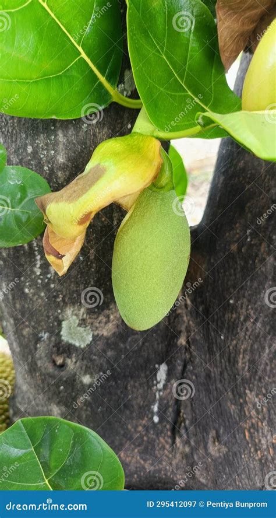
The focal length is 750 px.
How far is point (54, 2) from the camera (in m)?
0.43
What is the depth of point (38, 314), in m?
0.52
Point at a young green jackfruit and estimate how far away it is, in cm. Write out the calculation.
Position in the image: (151, 258)
Edge pixels: (139, 330), (161, 190)
Apparent size = √((161 − 139)² + (330 − 190)²) = 142 px
Actual size ≈ 8.5 cm
Depth = focal length × actual size / apparent size = 750 × 8.5 / 142 = 44.9 cm
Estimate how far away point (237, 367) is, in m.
0.49
